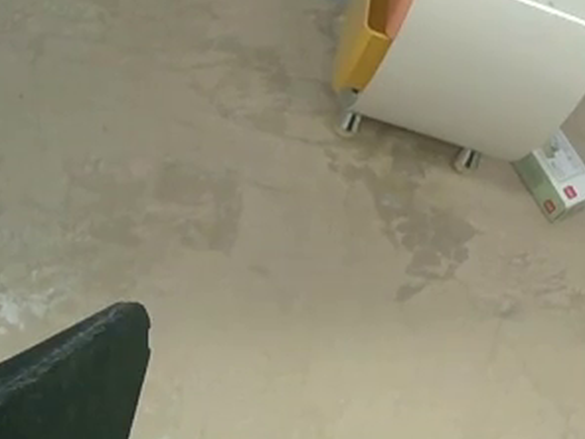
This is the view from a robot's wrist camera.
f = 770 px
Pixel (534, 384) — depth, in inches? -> Somewhere near 26.3in.
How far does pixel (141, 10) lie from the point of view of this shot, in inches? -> That's 29.3in.
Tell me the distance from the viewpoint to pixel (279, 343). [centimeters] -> Roughly 63.0cm.
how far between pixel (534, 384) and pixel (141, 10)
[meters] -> 0.500m or so.
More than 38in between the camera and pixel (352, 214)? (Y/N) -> N
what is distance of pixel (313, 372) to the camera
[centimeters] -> The depth is 62.6cm.
